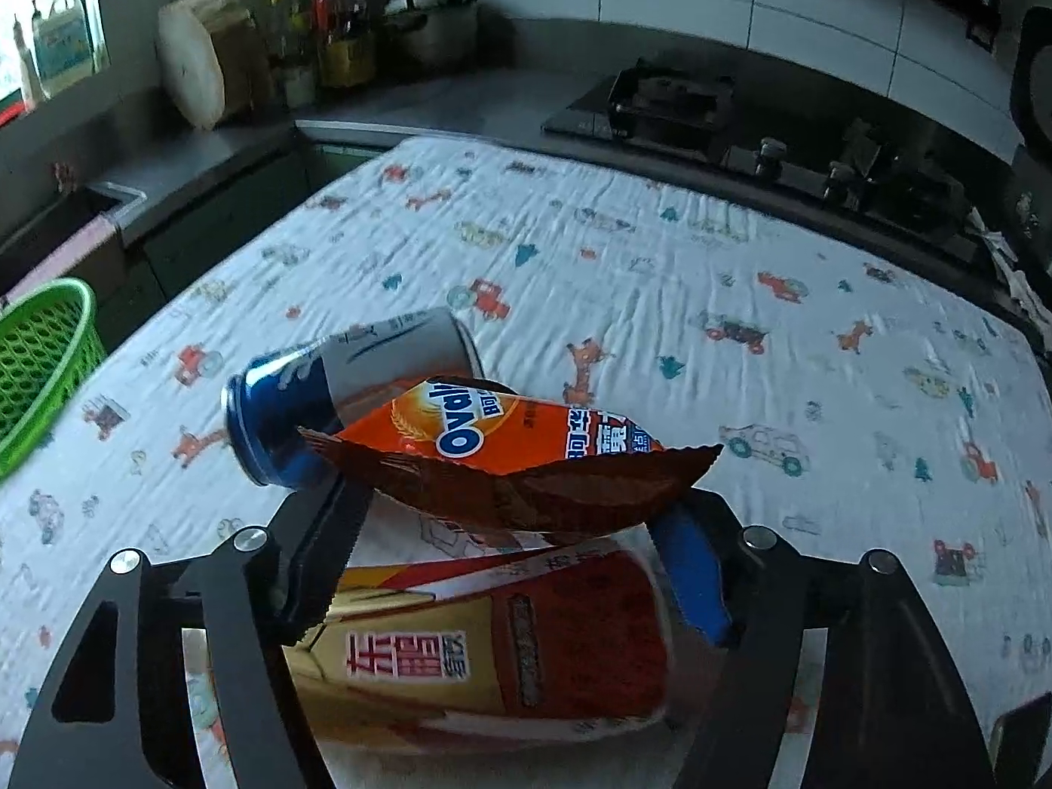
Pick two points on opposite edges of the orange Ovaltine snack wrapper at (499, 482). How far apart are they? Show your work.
Physical size ≈ 3.1 cm
Edges: (489, 530), (519, 396)
Size in pixels = √((519 − 489)² + (530 − 396)²) = 137 px
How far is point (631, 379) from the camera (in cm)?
25.1
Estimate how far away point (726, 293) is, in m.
0.31
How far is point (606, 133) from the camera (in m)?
0.58
